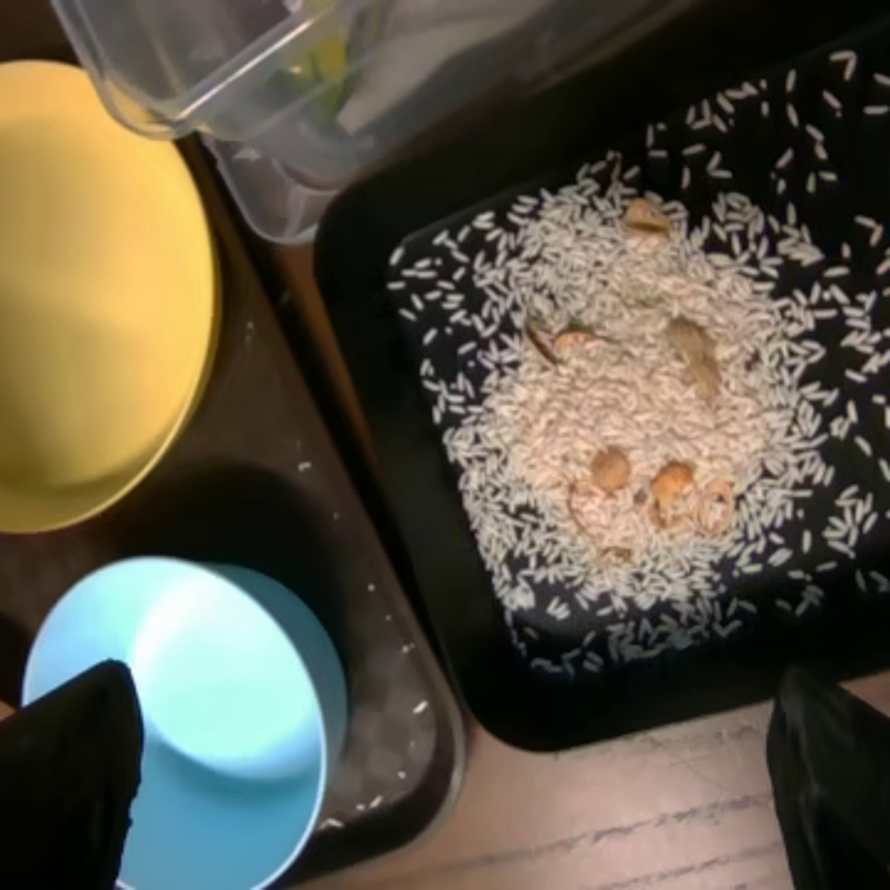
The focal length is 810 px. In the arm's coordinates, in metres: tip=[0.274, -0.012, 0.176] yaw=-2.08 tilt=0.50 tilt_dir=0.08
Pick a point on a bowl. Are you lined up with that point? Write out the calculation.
Bowl: at (223, 646)
Where the gripper would land: (605, 539)
Offset right in the image ≈ -0.146 m
Offset up in the image ≈ -0.050 m
Image right, in the arm's axes = (cos(yaw), sin(yaw)) = (cos(-2.08), sin(-2.08)) = (-0.487, -0.873)
Image up, in the arm's axes = (-sin(yaw), cos(yaw)) = (0.873, -0.487)
Move = offset right × image right + offset up × image up = -0.146 × (-0.487, -0.873) + (-0.050) × (0.873, -0.487) = (0.027, 0.152) m
Target = tip + move = (0.274, -0.012) + (0.027, 0.152) = (0.301, 0.140) m
Length of the move = √(0.027² + 0.152²) = 0.154 m
Lined up (within 0.02 m)? 0.154 ≥ 0.02, so no
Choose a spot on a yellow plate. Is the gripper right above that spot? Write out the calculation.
Yellow plate: at (25, 273)
Where the gripper would land: (605, 539)
Offset right in the image ≈ -0.241 m
Offset up in the image ≈ 0.100 m
Image right, in the arm's axes = (cos(yaw), sin(yaw)) = (cos(-2.08), sin(-2.08)) = (-0.487, -0.873)
Image up, in the arm's axes = (-sin(yaw), cos(yaw)) = (0.873, -0.487)
Move = offset right × image right + offset up × image up = -0.241 × (-0.487, -0.873) + 0.100 × (0.873, -0.487) = (0.205, 0.162) m
Target = tip + move = (0.274, -0.012) + (0.205, 0.162) = (0.479, 0.150) m
Length of the move = √(0.205² + 0.162²) = 0.261 m
Lined up (within 0.02 m)? 0.261 ≥ 0.02, so no
